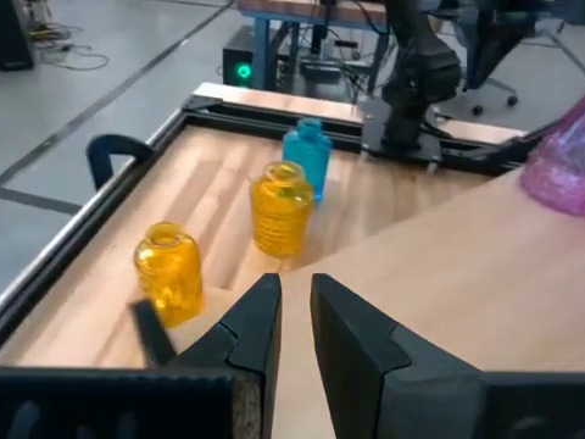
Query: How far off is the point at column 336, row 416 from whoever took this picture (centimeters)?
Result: ~8.4 centimeters.
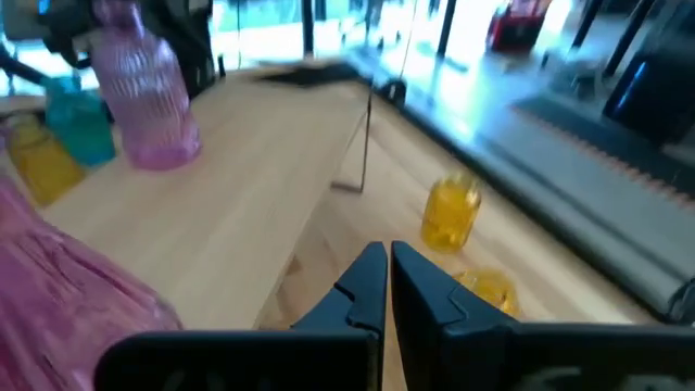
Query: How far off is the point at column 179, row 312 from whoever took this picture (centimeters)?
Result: ~21.3 centimeters.
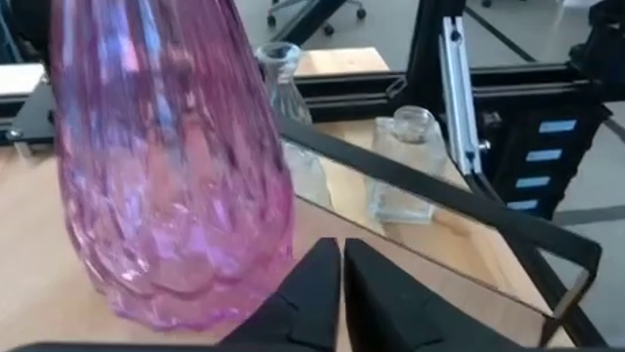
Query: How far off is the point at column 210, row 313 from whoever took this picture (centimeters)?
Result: ~11.5 centimeters.
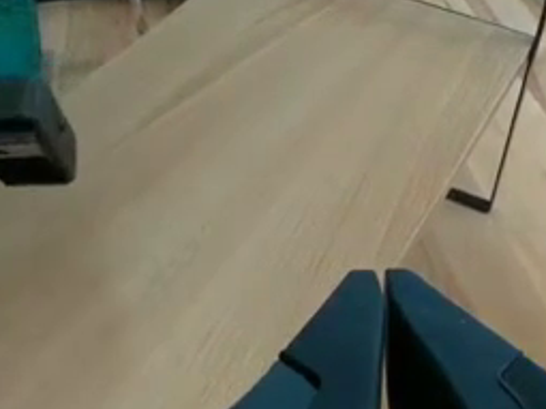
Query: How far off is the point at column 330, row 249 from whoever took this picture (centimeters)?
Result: ~29.2 centimeters.
